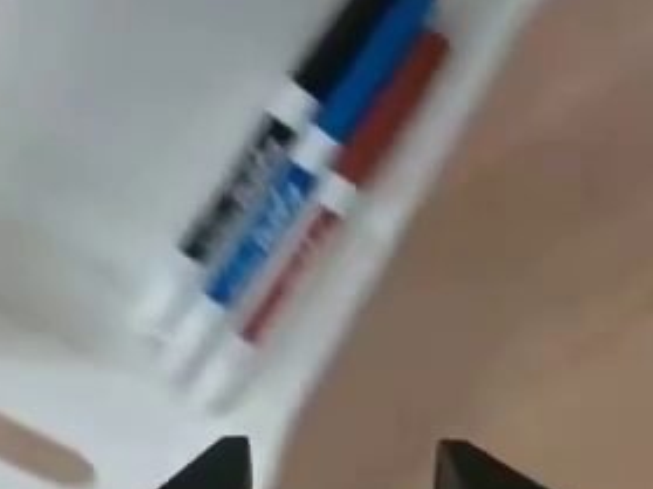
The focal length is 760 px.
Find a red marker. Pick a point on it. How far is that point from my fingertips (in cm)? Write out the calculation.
Where the fingertips would meet: pixel (356, 481), depth ≈ 11.0 cm
Red marker: pixel (399, 104), depth ≈ 21.3 cm
Ahead = object depth − fingertip depth = 21.3 − 11.0 = 10.3 cm
Right of the fingertips ≈ 2.2 cm
Down from the fingertips ≈ -8.8 cm
Distance = √(ahead² + right² + down²) = √(10.3² + 2.2² + (-8.8)²) = 13.7 cm
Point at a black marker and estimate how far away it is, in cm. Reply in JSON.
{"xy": [324, 64], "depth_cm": 20.9}
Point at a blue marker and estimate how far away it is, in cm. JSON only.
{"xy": [403, 22], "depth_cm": 20.5}
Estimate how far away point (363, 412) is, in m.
0.255
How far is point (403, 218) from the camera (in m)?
0.233
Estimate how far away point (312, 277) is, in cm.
23.5
